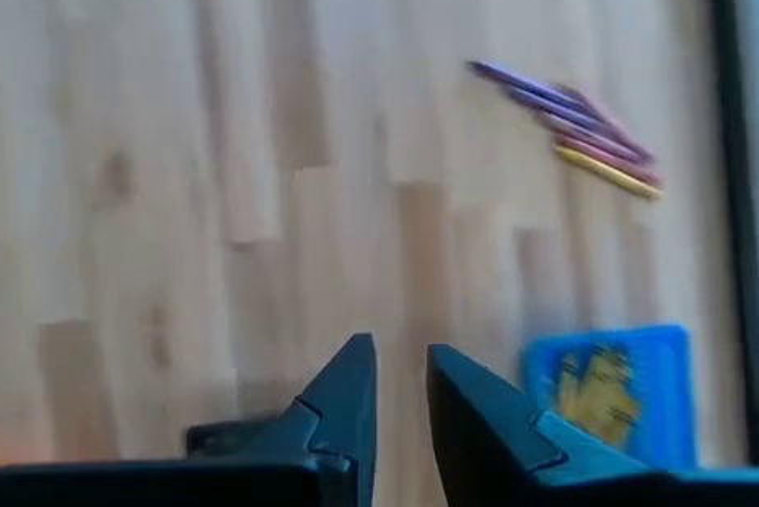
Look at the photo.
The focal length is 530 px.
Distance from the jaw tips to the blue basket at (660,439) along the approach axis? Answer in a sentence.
The gripper's remaining advance to be level with the blue basket at (660,439) is 23.3 centimeters.

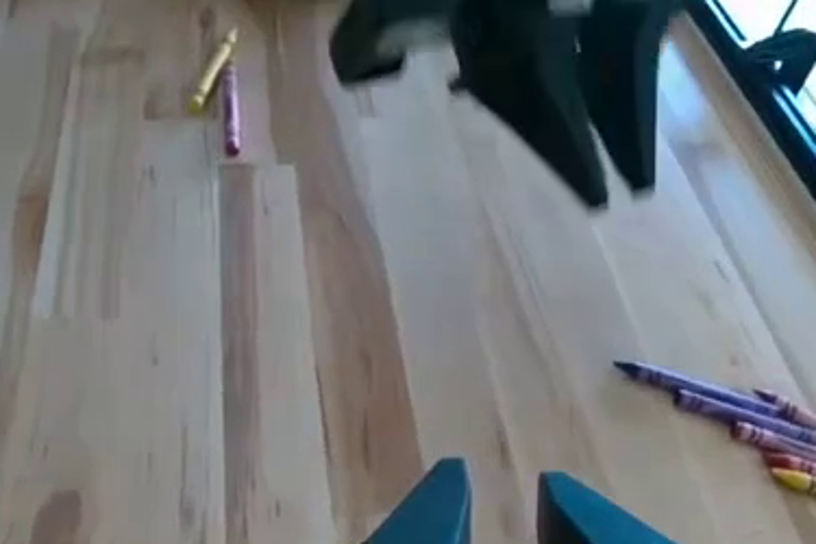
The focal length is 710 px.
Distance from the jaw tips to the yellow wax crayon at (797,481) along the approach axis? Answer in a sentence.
The gripper's remaining advance to be level with the yellow wax crayon at (797,481) is 21.9 centimeters.

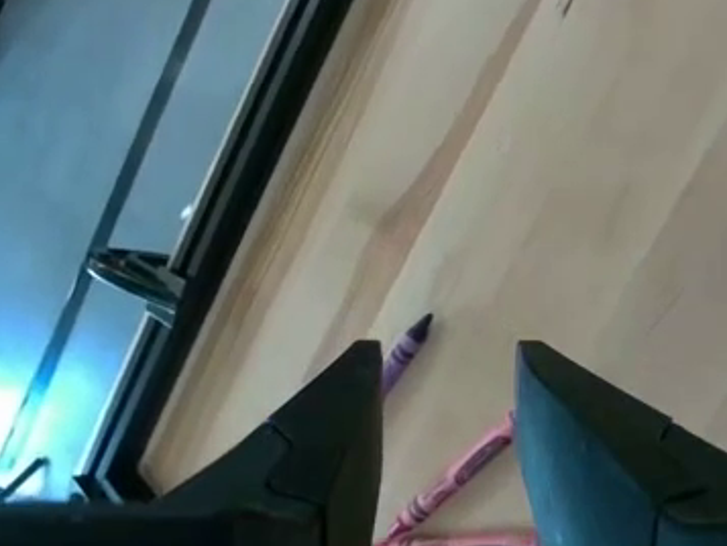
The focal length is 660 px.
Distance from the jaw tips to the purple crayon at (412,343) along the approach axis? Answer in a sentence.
The gripper's remaining advance to be level with the purple crayon at (412,343) is 15.5 centimeters.

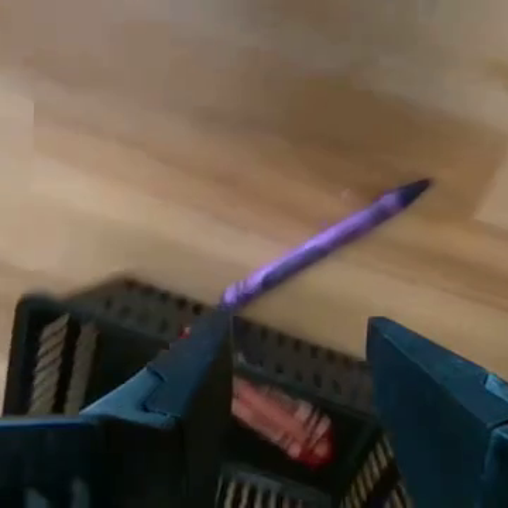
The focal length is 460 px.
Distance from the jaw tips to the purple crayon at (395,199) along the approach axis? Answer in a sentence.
The gripper's remaining advance to be level with the purple crayon at (395,199) is 7.0 centimeters.

